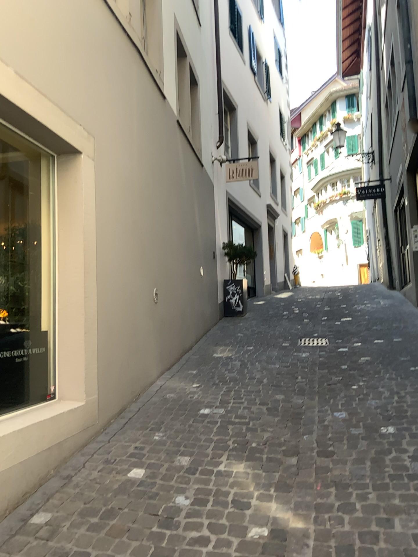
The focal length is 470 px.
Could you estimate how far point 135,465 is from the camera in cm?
275

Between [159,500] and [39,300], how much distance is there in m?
1.61

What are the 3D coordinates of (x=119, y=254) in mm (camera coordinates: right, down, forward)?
(-747, -185, 3857)

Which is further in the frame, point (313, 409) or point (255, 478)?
point (313, 409)

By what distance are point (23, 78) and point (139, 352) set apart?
2425 mm

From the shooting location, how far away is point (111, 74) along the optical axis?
3871 millimetres

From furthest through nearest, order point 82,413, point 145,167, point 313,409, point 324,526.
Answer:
point 145,167 > point 313,409 > point 82,413 > point 324,526

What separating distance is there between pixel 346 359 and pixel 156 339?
1.98 m

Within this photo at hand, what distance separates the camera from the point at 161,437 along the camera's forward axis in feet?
10.4

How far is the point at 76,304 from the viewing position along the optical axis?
10.6 ft

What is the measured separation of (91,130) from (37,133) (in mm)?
521

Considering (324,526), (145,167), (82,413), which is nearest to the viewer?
(324,526)

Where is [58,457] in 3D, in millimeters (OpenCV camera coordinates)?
(-900, 1073, 2770)

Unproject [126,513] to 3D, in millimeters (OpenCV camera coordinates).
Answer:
(-407, 1151, 2262)

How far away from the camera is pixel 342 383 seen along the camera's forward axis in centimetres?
411

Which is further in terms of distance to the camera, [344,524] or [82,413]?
[82,413]

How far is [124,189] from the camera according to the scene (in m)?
4.02

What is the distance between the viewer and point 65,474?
266cm

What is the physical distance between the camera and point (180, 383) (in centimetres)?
446

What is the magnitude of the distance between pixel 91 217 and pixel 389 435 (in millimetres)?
2460

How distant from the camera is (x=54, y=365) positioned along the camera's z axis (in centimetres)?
319

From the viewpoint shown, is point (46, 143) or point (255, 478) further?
point (46, 143)

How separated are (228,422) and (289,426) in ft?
1.47
